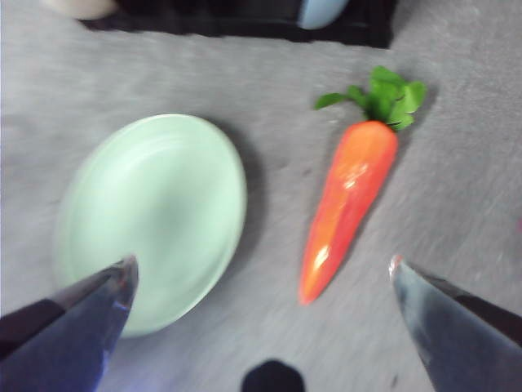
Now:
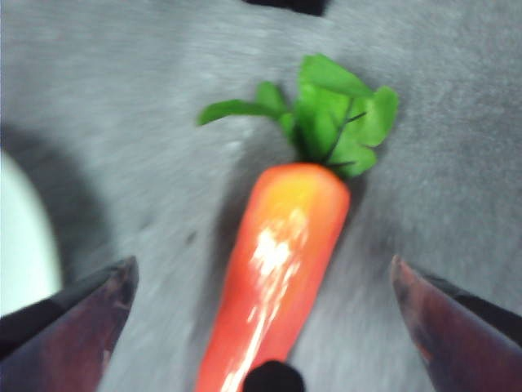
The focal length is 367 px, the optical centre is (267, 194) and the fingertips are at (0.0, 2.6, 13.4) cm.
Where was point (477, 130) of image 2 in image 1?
[480, 106]
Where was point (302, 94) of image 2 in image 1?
[372, 89]
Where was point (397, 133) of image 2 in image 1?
[431, 110]
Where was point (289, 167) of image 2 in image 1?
[361, 124]
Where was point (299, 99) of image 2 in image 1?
[370, 91]
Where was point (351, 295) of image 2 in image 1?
[398, 199]
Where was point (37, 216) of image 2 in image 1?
[234, 154]
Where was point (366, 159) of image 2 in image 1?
[407, 120]
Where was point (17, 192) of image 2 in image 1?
[222, 141]
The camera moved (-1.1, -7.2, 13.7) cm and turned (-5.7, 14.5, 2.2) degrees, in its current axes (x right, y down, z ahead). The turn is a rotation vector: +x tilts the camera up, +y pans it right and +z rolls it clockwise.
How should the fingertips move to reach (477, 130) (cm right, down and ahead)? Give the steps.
In image 1: (480, 106)
Lens distortion: small
Without the rotation = (480, 106) rotated by (5.7, -14.5, -2.2) degrees = (370, 72)
Shift in x = 370 − 477 = -107 px
Pixels from centre = 370 − 267 = 103 px
Depth = (focal length × move right − pixels from centre × move ahead) ÷ shift = (367 × (-1.1) − 103 × 13.7) ÷ (-107) = (-403.7 − 1411.1) ÷ (-107) = -1814.8 ÷ (-107) = 17.0 cm
Right of the camera = (x − centre x) × depth ÷ focal length = (477 − 267) × 17.0 ÷ 367 = 9.7 cm
Down from the camera = (y − centre y) × depth ÷ focal length = (130 − 194) × 17.0 ÷ 367 = -3.0 cm
From the fingertips = (right, down, depth) − fingertips = (9.7, -3.0, 17.0) − (0.0, 2.6, 13.4) = (9.7, -5.6, 3.6) cm
Between the fingers? no
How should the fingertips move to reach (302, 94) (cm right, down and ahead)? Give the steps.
In image 1: (372, 89)
Lens distortion: small
Without the rotation = (372, 89) rotated by (5.7, -14.5, -2.2) degrees = (273, 51)
Shift in y = 51 − 94 = -43 px
Pixels from centre = 51 − 194 = -143 px
Depth = (focal length × move down − pixels from centre × move ahead) ÷ shift = (367 × (-7.2) − (-143) × 13.7) ÷ (-43) = (-2642.4 − (-1959.1)) ÷ (-43) = -683.3 ÷ (-43) = 15.9 cm
Right of the camera = (x − centre x) × depth ÷ focal length = (302 − 267) × 15.9 ÷ 367 = 1.5 cm
Down from the camera = (y − centre y) × depth ÷ focal length = (94 − 194) × 15.9 ÷ 367 = -4.3 cm
From the fingertips = (right, down, depth) − fingertips = (1.5, -4.3, 15.9) − (0.0, 2.6, 13.4) = (1.5, -6.9, 2.5) cm
Between the fingers? no
